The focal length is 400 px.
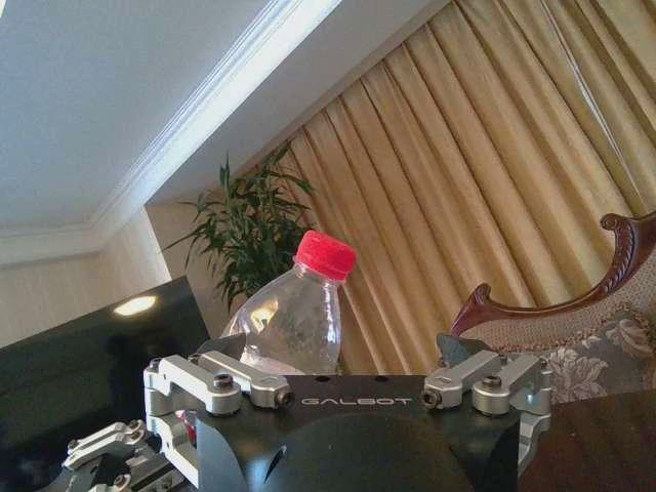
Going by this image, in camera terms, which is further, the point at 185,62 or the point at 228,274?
the point at 228,274

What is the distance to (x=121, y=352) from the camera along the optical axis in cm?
220.5

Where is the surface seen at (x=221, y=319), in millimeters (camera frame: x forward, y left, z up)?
(2857, 719, -502)

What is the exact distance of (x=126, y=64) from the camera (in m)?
1.780

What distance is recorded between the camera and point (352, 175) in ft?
8.939

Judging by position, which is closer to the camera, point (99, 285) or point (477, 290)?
point (477, 290)

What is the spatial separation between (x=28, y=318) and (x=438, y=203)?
105.49 inches

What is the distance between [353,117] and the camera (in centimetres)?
266.3

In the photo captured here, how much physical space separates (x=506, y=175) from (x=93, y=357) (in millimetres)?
2406

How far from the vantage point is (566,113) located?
195.5 cm

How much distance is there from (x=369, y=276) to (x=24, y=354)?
1.972 m

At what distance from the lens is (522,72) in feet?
6.750

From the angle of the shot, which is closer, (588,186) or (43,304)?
(588,186)

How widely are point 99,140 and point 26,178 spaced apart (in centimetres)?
46.5

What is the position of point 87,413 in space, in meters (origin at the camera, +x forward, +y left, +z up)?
(1.987, 1.175, -0.824)

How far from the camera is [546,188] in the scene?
2.063 m

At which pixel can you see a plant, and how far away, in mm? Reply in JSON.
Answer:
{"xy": [251, 219], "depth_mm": 2285}

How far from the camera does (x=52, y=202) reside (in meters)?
2.560

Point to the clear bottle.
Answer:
(289, 321)
